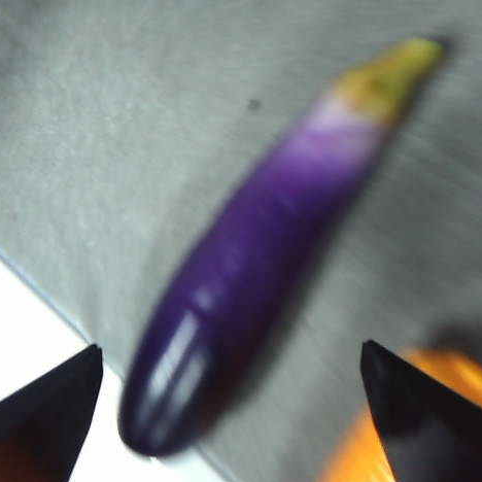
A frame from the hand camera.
Quick check: width of the eggplant at x=255, y=257?
Options: 0.04 meters | 0.02 meters | 0.09 meters | 0.20 meters
0.04 meters
how long the eggplant at x=255, y=257 is?
Options: 0.77 meters | 0.19 meters | 0.38 meters
0.19 meters
Estimate the distance that separates the eggplant at x=255, y=257 and the corn at x=359, y=459.
Options: 0.08 meters | 0.66 meters | 0.33 meters | 0.17 meters
0.08 meters
The corn at x=359, y=459 and the eggplant at x=255, y=257: which one is nearer to the camera?
Options: the eggplant | the corn
the corn
